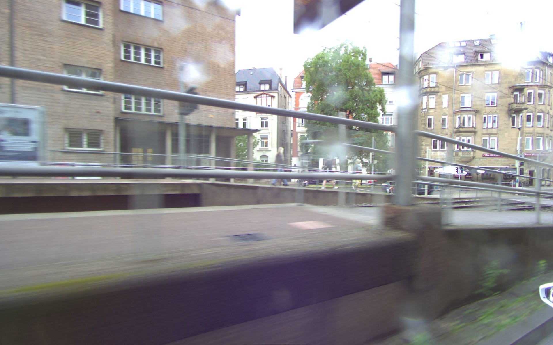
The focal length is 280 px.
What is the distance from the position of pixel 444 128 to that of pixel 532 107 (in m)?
12.3

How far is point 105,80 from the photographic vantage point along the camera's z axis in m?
1.43

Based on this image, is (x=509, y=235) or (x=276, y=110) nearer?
(x=276, y=110)

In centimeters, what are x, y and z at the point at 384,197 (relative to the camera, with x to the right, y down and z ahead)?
(97, 20, 257)

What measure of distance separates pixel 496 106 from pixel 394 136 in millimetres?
55093

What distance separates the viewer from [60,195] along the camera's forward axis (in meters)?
8.17

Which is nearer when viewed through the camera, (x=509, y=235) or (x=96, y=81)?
(x=96, y=81)

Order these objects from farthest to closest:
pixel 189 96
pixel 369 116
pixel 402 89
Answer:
pixel 369 116 > pixel 402 89 > pixel 189 96

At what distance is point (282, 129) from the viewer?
59.7 m

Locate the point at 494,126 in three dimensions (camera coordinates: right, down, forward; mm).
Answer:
(34562, -7461, 45377)

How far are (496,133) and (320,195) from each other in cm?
4682

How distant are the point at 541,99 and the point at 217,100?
59.5 metres

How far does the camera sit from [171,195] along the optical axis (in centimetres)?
970

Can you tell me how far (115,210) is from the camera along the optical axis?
124 inches

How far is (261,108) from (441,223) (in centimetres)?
235

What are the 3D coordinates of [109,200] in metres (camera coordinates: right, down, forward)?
(-5.26, 0.77, 8.82)

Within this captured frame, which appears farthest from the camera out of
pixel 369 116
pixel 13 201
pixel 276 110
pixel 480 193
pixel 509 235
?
pixel 369 116

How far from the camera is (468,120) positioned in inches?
1795

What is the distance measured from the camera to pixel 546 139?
47670 millimetres

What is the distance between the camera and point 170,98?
1.61m

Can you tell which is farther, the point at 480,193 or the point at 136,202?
the point at 480,193

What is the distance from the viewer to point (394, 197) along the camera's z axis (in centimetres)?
267

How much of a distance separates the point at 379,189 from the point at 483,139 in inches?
2145
